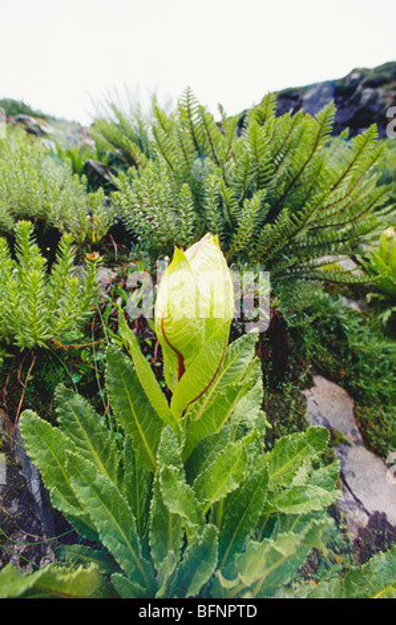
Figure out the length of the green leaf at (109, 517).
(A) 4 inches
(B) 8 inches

B

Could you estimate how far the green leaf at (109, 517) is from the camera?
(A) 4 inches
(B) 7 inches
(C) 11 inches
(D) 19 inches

D

